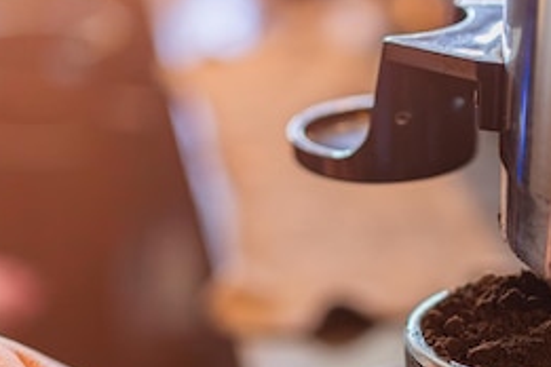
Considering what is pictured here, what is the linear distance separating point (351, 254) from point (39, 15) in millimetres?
996

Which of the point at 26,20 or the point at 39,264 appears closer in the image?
the point at 39,264

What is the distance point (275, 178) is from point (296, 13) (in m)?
0.59

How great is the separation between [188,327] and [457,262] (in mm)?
320

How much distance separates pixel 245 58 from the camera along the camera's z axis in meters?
1.63

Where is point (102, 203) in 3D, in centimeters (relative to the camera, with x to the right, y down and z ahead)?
(-24, 3, 169)

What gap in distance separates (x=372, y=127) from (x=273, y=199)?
767mm

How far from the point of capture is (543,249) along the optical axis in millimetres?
404

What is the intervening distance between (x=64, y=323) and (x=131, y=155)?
0.37m

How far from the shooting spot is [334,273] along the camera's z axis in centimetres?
106

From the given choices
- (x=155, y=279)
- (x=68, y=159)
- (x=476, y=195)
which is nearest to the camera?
(x=476, y=195)

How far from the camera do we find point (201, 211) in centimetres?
123

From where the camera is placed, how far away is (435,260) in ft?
3.52

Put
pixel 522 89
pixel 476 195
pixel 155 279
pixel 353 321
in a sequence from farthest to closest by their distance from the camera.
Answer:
1. pixel 155 279
2. pixel 476 195
3. pixel 353 321
4. pixel 522 89

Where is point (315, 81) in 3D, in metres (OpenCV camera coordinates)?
(0.05, -0.13, 1.50)

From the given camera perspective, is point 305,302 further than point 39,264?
No

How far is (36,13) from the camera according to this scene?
1944 mm

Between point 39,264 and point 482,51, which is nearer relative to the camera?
point 482,51

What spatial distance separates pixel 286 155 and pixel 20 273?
456 mm

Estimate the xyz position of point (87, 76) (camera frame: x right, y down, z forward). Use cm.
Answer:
(-28, -16, 182)

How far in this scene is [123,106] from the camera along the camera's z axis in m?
1.84

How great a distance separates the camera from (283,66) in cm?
158

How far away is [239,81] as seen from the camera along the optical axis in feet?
5.11
